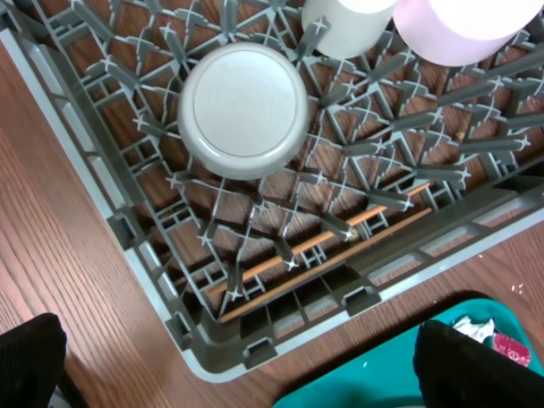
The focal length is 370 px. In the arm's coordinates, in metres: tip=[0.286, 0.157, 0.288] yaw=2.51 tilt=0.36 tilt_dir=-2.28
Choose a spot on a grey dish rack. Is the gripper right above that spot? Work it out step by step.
Grey dish rack: at (530, 186)
Spot straight below the gripper: (231, 210)
Error right in the picture ≈ 0.273 m
Error up in the picture ≈ 0.031 m
Picture right, in the arm's axes = (cos(yaw), sin(yaw)) = (cos(2.51), sin(2.51)) = (-0.807, 0.590)
Picture up, in the arm's axes = (-sin(yaw), cos(yaw)) = (-0.590, -0.807)
Move = error right × picture right + error up × picture up = 0.273 × (-0.807, 0.590) + 0.031 × (-0.590, -0.807) = (-0.239, 0.136) m
New position = tip + move = (0.286, 0.157) + (-0.239, 0.136) = (0.047, 0.293) m
Distance to move = √((-0.239)² + 0.136²) = 0.275 m
Lined up (within 0.02 m)? 0.275 ≥ 0.02, so no
